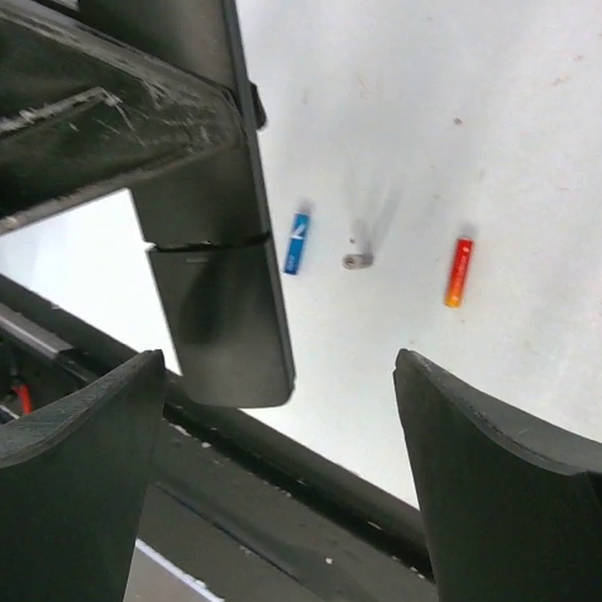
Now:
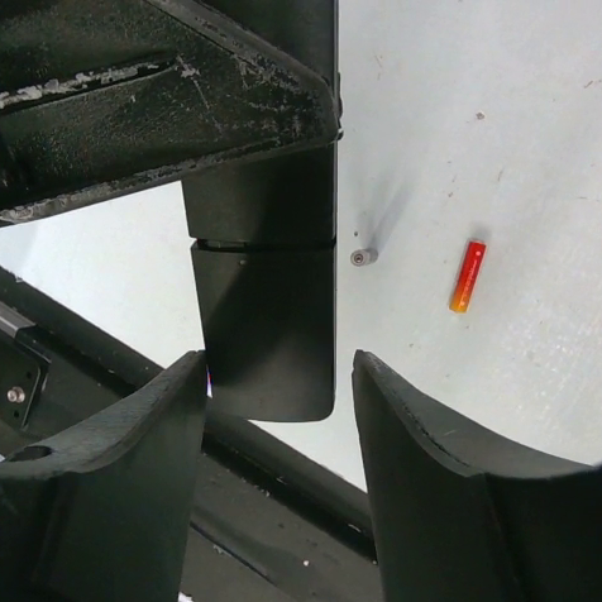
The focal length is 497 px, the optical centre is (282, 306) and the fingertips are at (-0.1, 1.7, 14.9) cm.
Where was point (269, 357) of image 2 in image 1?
[227, 348]
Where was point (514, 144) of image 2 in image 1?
[492, 145]
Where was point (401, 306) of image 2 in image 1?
[398, 305]
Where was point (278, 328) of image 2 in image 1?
[231, 319]
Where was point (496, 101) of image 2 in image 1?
[471, 106]
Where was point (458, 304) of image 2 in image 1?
[451, 299]
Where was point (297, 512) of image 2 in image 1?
[318, 512]
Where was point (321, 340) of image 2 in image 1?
[269, 328]
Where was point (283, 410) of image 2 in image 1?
[247, 396]
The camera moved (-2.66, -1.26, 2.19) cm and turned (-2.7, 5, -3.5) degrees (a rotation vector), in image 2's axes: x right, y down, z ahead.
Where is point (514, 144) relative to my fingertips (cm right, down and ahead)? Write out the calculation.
Match in image 1: (492, 145)
Lens distortion: small
Corrected for the turn = (492, 145) rotated by (2.7, -5, 3.5) degrees = (455, 136)
Disparity in x = 455 - 514 = -59 px
Pixels from centre = 455 - 282 = 173 px
Depth = (focal length * move right - pixels from centre * move ahead) / disparity = (497 * (-2.66) - 173 * 2.19) / (-59) = (-1322.02 - 378.87) / (-59) = -1700.89 / (-59) = 28.8 cm
Right of the camera ≈ 13.6 cm
Down from the camera ≈ -9.5 cm
Offset = (right, down, depth) - fingertips = (13.6, -9.5, 28.8) - (-0.1, 1.7, 14.9) = (13.7, -11.2, 13.9) cm
Between the fingers? no
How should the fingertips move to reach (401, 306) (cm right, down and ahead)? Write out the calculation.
Match in image 1: (398, 305)
Lens distortion: small
Corrected for the turn = (398, 305) rotated by (2.7, -5, 3.5) degrees = (354, 287)
Disparity in x = 354 - 401 = -47 px
Pixels from centre = 354 - 282 = 72 px
Depth = (focal length * move right - pixels from centre * move ahead) / disparity = (497 * (-2.66) - 72 * 2.19) / (-47) = (-1322.02 - 157.68) / (-47) = -1479.7 / (-47) = 31.5 cm
Right of the camera = (x - centre x) * depth / focal length = (401 - 282) * 31.5 / 497 = 7.5 cm
Down from the camera = (y - centre y) * depth / focal length = (306 - 306) * 31.5 / 497 = 0.0 cm
Offset = (right, down, depth) - fingertips = (7.5, 0.0, 31.5) - (-0.1, 1.7, 14.9) = (7.6, -1.7, 16.6) cm
Between the fingers? no
